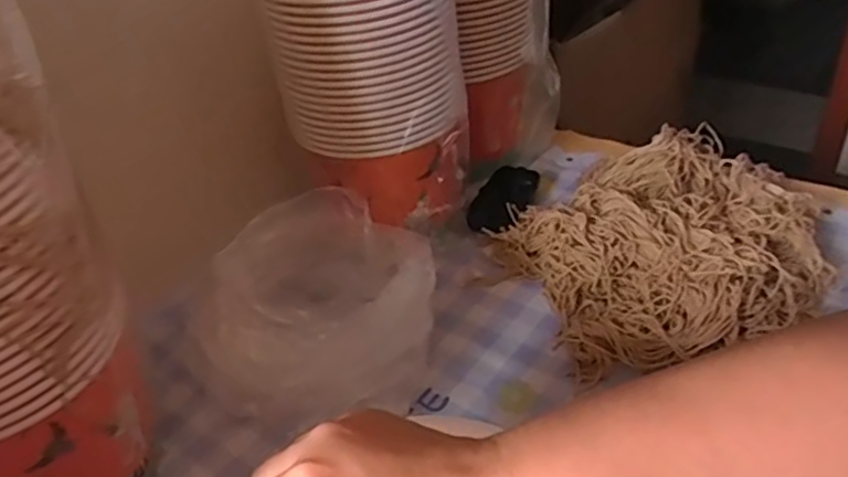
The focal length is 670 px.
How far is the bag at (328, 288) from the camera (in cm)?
55.3
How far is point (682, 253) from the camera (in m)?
0.575
